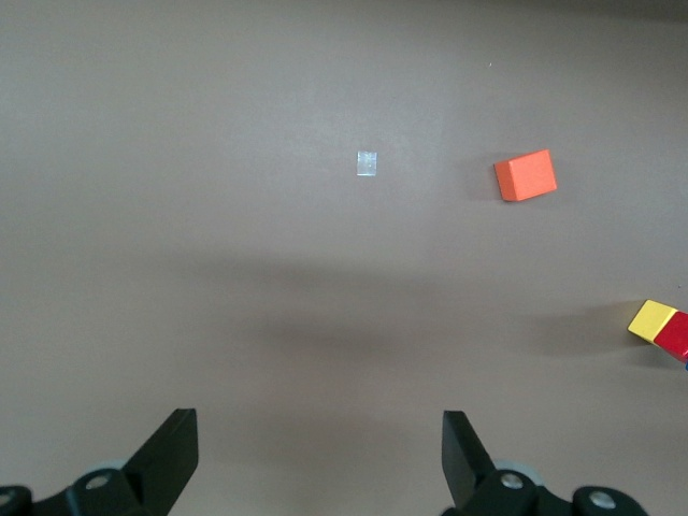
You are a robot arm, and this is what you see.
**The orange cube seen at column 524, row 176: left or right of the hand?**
Hmm, right.

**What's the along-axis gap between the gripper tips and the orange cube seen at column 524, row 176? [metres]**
Around 0.34 metres to go.

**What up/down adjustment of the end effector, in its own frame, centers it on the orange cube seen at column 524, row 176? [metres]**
You'd move 0.13 metres up.

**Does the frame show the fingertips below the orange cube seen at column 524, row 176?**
Yes.

